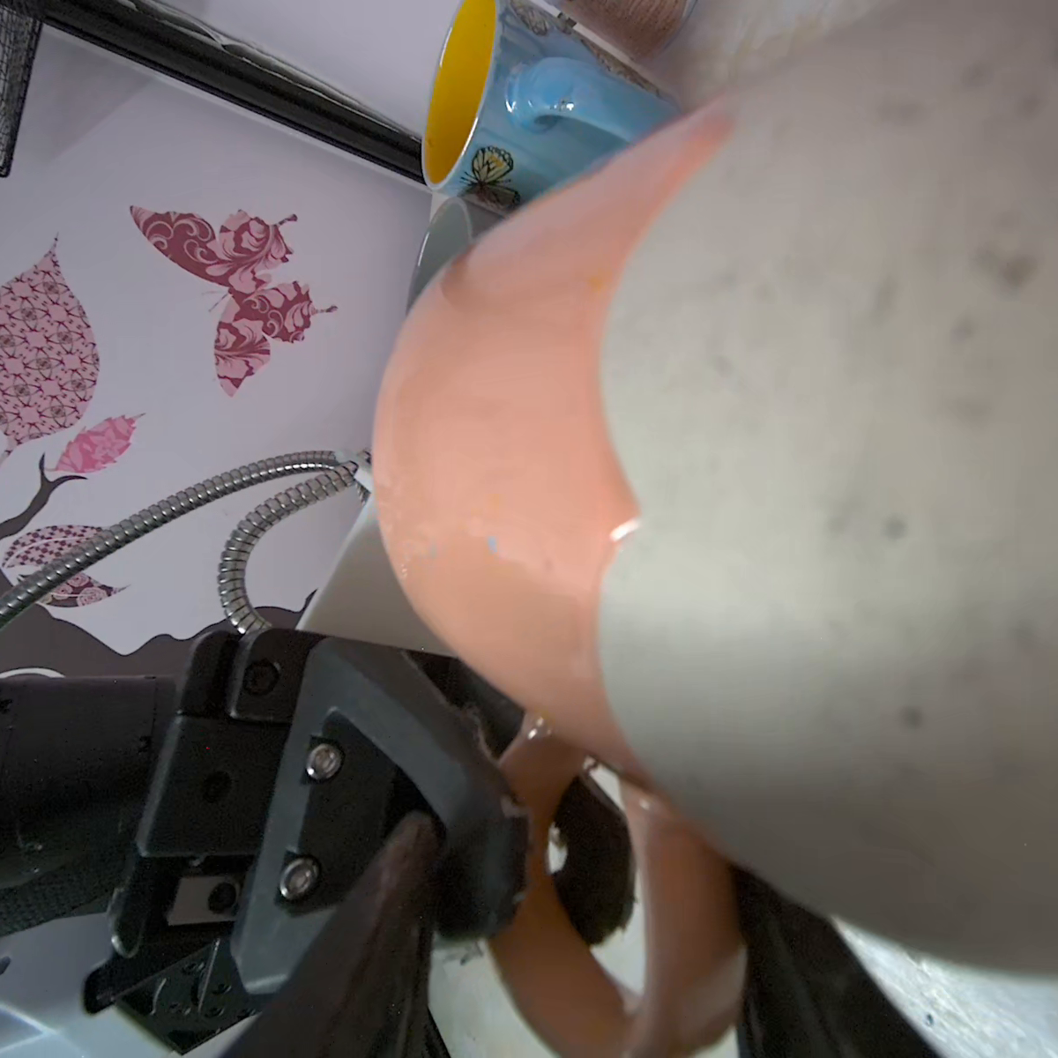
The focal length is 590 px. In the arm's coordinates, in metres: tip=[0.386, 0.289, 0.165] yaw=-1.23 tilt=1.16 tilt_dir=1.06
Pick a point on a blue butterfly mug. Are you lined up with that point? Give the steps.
Blue butterfly mug: pixel (536, 104)
Going straight down, the gripper lands at: (567, 840)
Error right in the picture ≈ -0.073 m
Error up in the picture ≈ 0.232 m
Picture right, in the arm's axes = (cos(yaw), sin(yaw)) = (cos(-1.23), sin(-1.23)) = (0.334, -0.942)
Picture up, in the arm's axes = (-sin(yaw), cos(yaw)) = (0.942, 0.334)
Move = error right · picture right + error up · picture up = -0.073 · (0.334, -0.942) + 0.232 · (0.942, 0.334) = (0.194, 0.146) m
New position = tip + move = (0.386, 0.289) + (0.194, 0.146) = (0.580, 0.435) m
Distance to move = √(0.194² + 0.146²) = 0.243 m
Lined up (within 0.02 m)? 0.243 ≥ 0.02, so no
